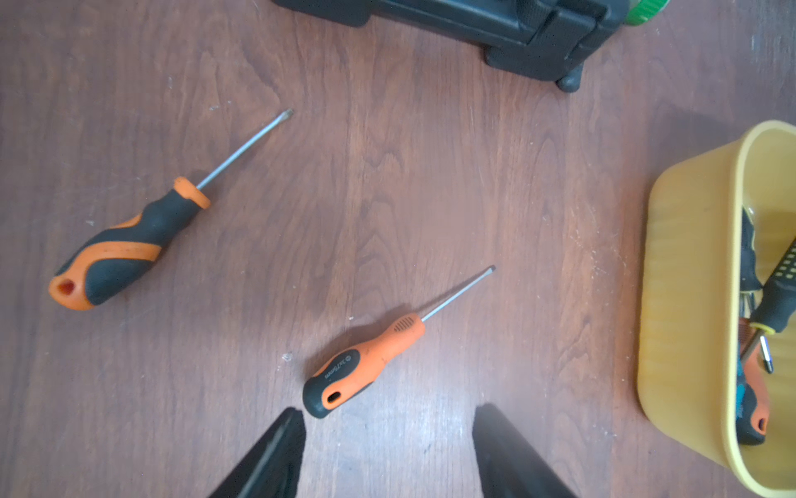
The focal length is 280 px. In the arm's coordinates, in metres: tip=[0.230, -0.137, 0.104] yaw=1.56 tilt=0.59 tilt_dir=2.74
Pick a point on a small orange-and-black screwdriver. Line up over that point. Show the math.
Small orange-and-black screwdriver: pixel (120, 253)
Where the gripper would land: (361, 357)
Gap right in the picture: about -0.122 m
Gap up in the picture: about 0.056 m
Picture right, in the arm's axes = (cos(yaw), sin(yaw)) = (cos(1.56), sin(1.56)) = (0.011, 1.000)
Picture up, in the arm's axes = (-sin(yaw), cos(yaw)) = (-1.000, 0.011)
Move = gap right * picture right + gap up * picture up = -0.122 * (0.011, 1.000) + 0.056 * (-1.000, 0.011) = (-0.057, -0.121) m
New position = tip + move = (0.230, -0.137) + (-0.057, -0.121) = (0.173, -0.258) m
Distance to move = sqrt((-0.057)^2 + (-0.121)^2) = 0.134 m
Lined up to begin with (within 0.02 m)? 0.134 >= 0.02, so no
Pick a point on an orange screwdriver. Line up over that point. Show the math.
Orange screwdriver: pixel (349, 372)
Where the gripper would land: (361, 357)
Gap right in the picture: about -0.007 m
Gap up in the picture: about -0.007 m
Picture right, in the arm's axes = (cos(yaw), sin(yaw)) = (cos(1.56), sin(1.56)) = (0.011, 1.000)
Picture up, in the arm's axes = (-sin(yaw), cos(yaw)) = (-1.000, 0.011)
Move = gap right * picture right + gap up * picture up = -0.007 * (0.011, 1.000) + (-0.007) * (-1.000, 0.011) = (0.007, -0.007) m
New position = tip + move = (0.230, -0.137) + (0.007, -0.007) = (0.237, -0.144) m
Distance to move = sqrt(0.007^2 + (-0.007)^2) = 0.010 m
Lined up to begin with (within 0.02 m)? 0.010 < 0.02, so yes
